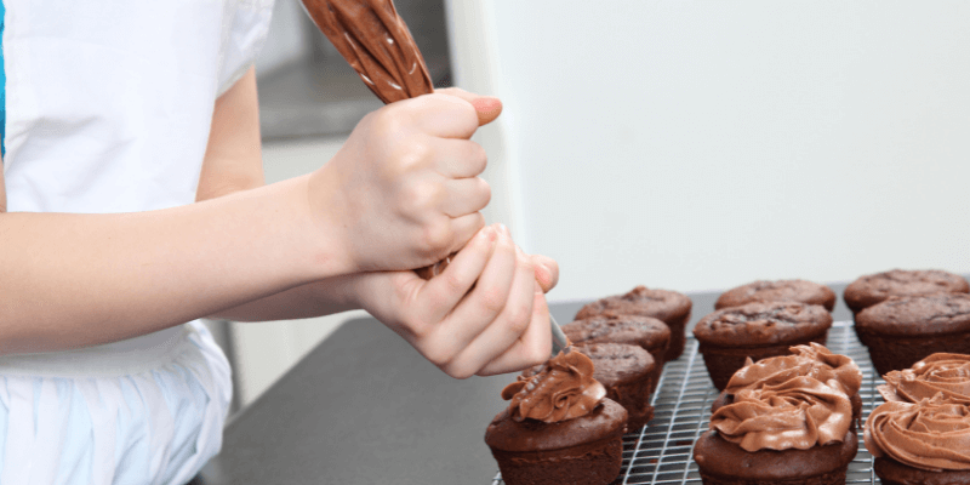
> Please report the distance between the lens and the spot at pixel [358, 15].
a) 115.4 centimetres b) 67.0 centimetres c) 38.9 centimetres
c)
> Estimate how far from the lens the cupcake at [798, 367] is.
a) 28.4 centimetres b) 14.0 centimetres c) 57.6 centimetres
c)
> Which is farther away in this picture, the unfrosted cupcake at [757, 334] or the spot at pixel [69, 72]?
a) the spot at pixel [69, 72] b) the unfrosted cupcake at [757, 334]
b)
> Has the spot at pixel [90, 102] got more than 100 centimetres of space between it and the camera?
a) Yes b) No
b)
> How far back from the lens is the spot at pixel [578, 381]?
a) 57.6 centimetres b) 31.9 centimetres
a)
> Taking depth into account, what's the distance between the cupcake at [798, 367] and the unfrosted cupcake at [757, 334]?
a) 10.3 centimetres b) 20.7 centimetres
a)
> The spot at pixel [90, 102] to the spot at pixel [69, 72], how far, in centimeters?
1.4 centimetres
